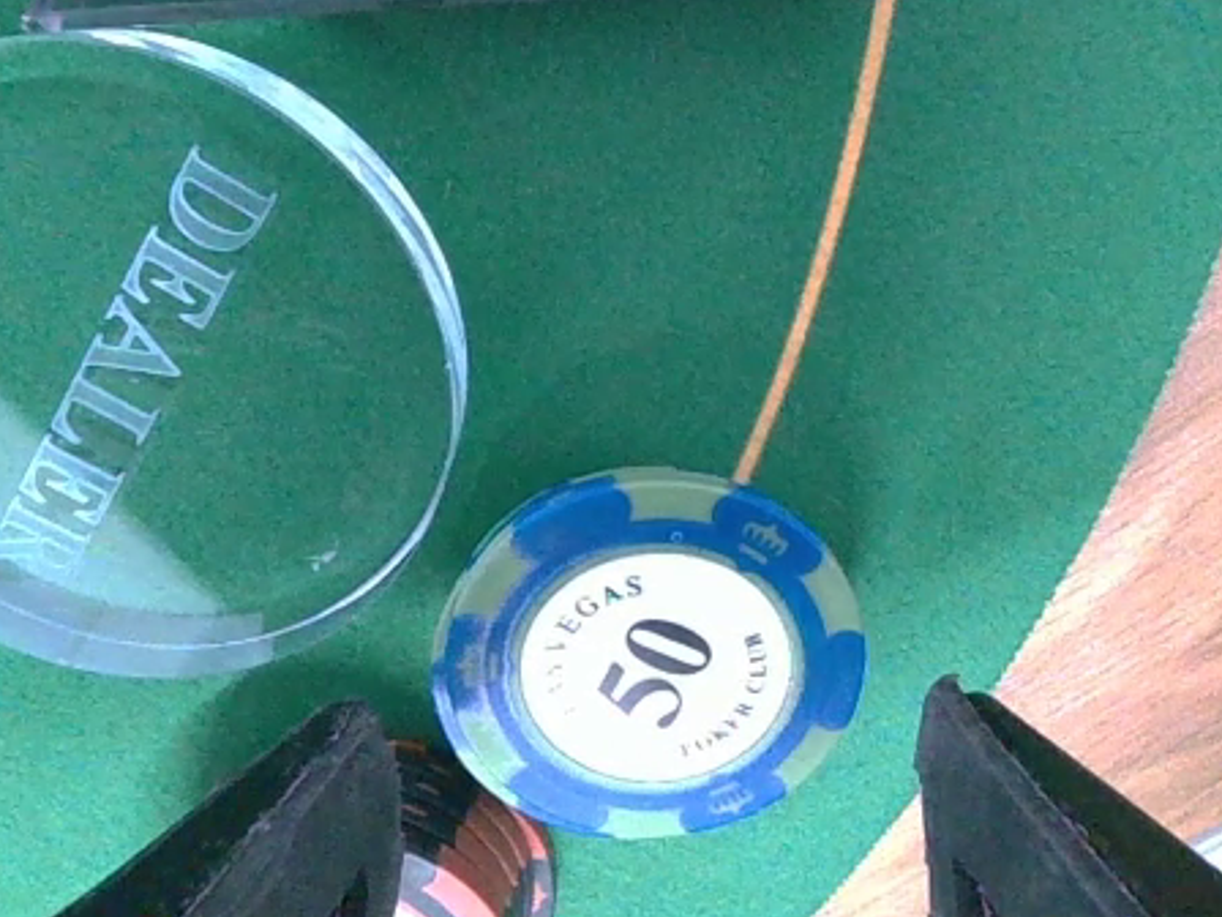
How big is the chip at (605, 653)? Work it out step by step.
Physical size ≈ 4.1 cm
Edge pixels: (435, 653), (863, 653)
Apparent size = 863 − 435 = 428 px
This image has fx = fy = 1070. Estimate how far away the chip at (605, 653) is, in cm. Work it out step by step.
Depth = focal length × physical size / apparent size = 1070 × 4.1 / 428 = 10.2 cm
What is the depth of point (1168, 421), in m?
0.110
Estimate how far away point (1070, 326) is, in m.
0.104
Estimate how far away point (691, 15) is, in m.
0.092
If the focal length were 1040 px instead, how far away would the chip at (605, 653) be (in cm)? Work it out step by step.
Depth = focal length × physical size / apparent size = 1040 × 4.1 / 428 = 10.0 cm
